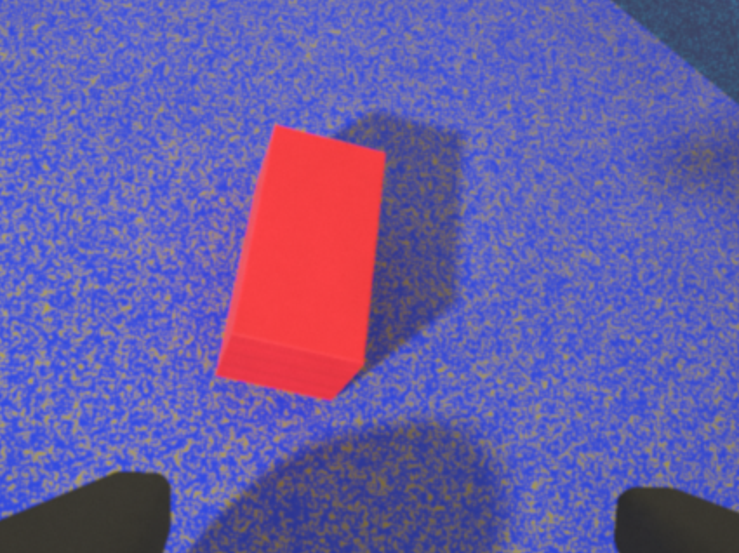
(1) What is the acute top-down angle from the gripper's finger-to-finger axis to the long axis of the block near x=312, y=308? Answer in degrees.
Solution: 83 degrees.
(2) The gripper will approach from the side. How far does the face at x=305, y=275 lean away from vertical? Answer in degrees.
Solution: 90 degrees.
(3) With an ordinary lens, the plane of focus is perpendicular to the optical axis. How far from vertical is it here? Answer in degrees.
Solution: 59 degrees.
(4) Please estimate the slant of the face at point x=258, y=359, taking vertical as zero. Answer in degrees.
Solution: 0 degrees.
